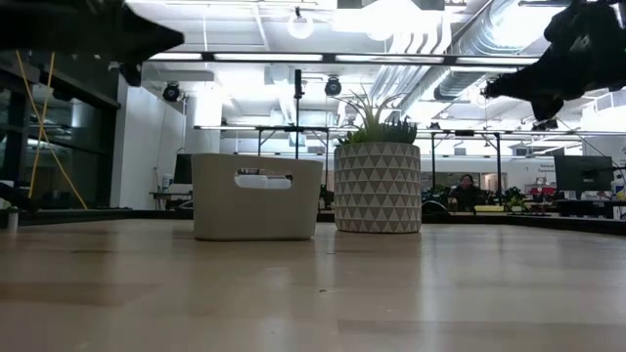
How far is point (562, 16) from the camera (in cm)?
40.0
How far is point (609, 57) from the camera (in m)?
0.32
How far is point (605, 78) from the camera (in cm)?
38.0
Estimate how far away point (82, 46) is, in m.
0.39
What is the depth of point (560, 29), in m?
0.41
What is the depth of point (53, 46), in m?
0.39
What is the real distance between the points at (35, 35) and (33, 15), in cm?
2.2
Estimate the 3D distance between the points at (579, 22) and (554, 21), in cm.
7.9
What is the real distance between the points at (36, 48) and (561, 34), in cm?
66.7
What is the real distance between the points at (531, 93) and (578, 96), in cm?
5.6
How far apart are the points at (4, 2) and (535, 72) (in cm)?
64.4
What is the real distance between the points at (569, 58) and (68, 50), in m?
0.61
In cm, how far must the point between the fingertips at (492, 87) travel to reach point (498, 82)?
0.9
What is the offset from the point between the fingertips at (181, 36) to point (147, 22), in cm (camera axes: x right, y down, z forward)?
-3.4, -0.7, -2.3
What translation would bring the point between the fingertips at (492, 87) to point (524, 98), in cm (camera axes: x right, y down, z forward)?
4.0, 1.6, -0.5
